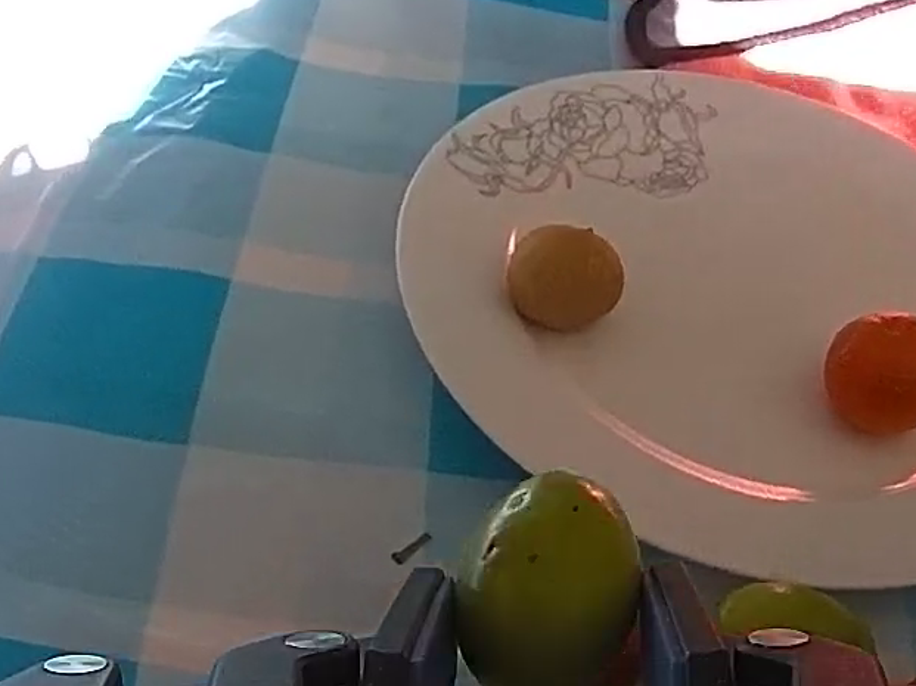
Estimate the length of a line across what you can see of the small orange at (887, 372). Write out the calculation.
True size ≈ 3.1 cm
Edges: (887, 313), (887, 434)
Size in the image = 434 - 313 = 121 px
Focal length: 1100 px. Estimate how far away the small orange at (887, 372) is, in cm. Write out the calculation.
Depth = focal length * true size / size in the image = 1100 * 3.1 / 121 = 28.2 cm
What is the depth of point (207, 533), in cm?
23.4
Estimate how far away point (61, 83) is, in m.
0.340
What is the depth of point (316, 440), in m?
0.257
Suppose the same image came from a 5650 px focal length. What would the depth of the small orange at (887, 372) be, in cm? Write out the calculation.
Depth = focal length * true size / size in the image = 5650 * 3.1 / 121 = 144.8 cm
